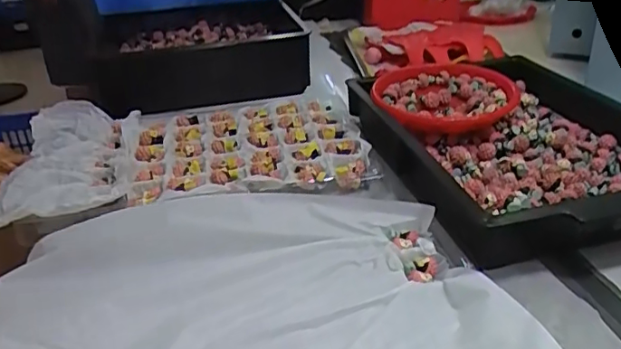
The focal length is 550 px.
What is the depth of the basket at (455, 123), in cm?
71.7
